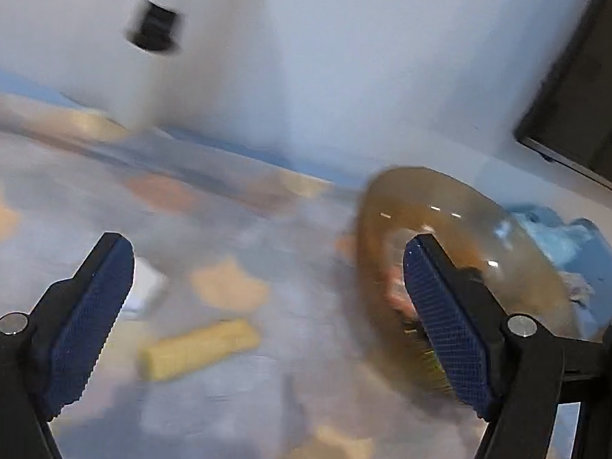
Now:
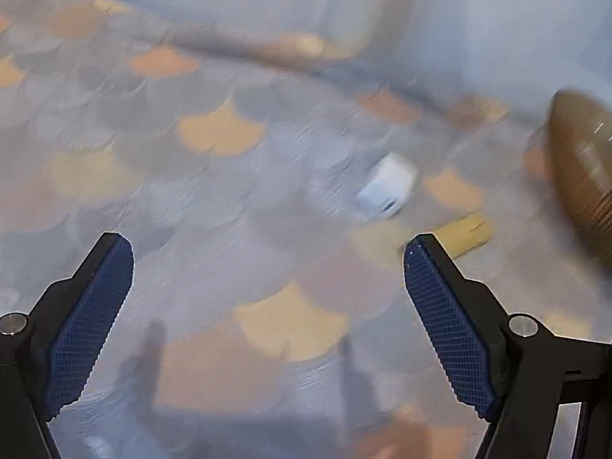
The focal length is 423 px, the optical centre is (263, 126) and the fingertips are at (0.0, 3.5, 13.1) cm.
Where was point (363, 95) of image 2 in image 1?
[138, 179]
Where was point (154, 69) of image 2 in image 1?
out of view
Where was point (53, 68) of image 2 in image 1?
out of view
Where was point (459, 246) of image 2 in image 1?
[202, 358]
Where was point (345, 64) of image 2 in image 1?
[123, 145]
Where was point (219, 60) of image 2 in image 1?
[2, 137]
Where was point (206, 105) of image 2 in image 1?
out of view
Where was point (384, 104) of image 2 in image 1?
[162, 189]
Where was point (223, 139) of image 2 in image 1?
out of view
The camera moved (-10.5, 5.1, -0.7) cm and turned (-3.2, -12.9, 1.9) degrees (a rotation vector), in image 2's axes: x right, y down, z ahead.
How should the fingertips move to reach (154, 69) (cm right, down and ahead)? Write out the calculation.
In image 1: out of view, so can't triangulate
Depth ≈ 32.8 cm
Right of the camera ≈ -8.8 cm
Down from the camera ≈ -4.6 cm
From the fingertips = (right, down, depth) - fingertips = (-8.8, -4.6, 32.8) - (0.0, 3.5, 13.1) = (-8.8, -8.1, 19.7) cm
Would closing now pinch that exact spot? no
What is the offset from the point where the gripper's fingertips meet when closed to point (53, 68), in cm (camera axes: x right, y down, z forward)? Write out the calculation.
In image 1: out of view, so can't triangulate
Depth ≈ 30.6 cm
Right of the camera ≈ -16.9 cm
Down from the camera ≈ -4.7 cm
From the fingertips = (right, down, depth) - fingertips = (-16.9, -4.7, 30.6) - (0.0, 3.5, 13.1) = (-16.9, -8.2, 17.5) cm
Would closing now pinch that exact spot? no
